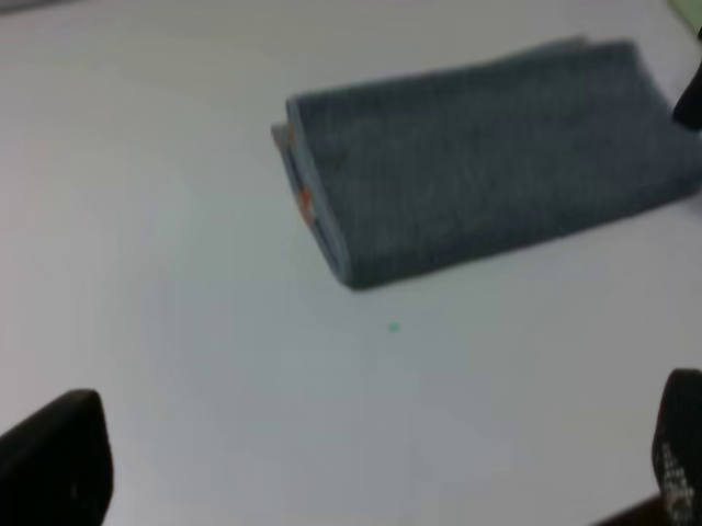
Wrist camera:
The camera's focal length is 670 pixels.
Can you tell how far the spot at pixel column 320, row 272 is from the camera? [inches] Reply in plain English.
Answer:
The estimated depth of the spot at pixel column 320, row 272 from the camera is 17.1 in.
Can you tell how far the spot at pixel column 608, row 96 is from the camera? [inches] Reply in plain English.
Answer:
The estimated depth of the spot at pixel column 608, row 96 from the camera is 21.2 in.
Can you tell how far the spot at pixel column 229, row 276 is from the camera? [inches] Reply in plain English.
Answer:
The estimated depth of the spot at pixel column 229, row 276 from the camera is 16.6 in.
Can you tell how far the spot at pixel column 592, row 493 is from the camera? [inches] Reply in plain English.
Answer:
The estimated depth of the spot at pixel column 592, row 493 from the camera is 14.3 in.
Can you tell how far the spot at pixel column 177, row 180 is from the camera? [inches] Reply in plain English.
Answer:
The estimated depth of the spot at pixel column 177, row 180 from the camera is 18.5 in.
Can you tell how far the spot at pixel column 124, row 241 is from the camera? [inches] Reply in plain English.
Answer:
The estimated depth of the spot at pixel column 124, row 241 from the camera is 17.0 in.
